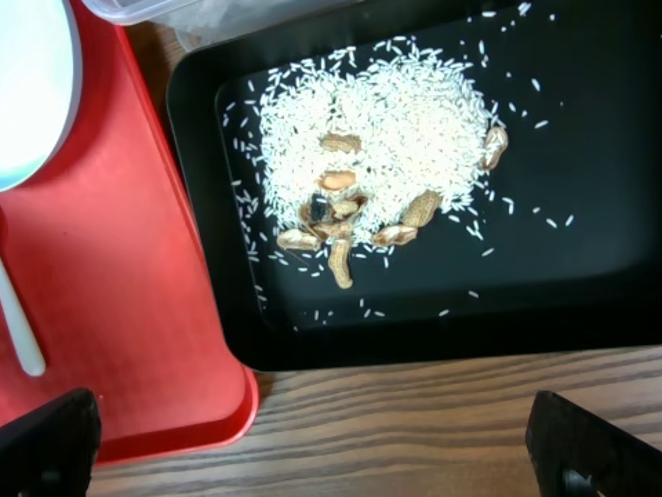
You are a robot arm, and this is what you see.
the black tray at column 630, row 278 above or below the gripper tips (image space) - above
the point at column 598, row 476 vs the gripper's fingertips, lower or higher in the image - lower
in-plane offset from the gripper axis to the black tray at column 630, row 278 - right 175 mm and down 46 mm
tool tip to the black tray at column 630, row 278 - 232 mm
